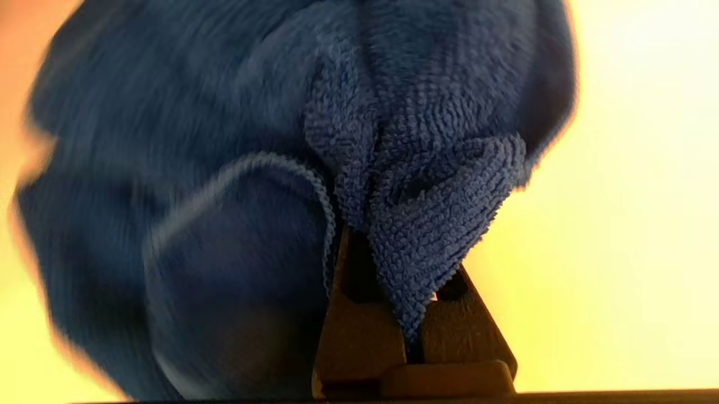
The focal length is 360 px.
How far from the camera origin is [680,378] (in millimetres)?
125

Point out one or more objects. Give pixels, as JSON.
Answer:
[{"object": "towel", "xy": [415, 224]}]

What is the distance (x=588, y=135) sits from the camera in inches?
4.91
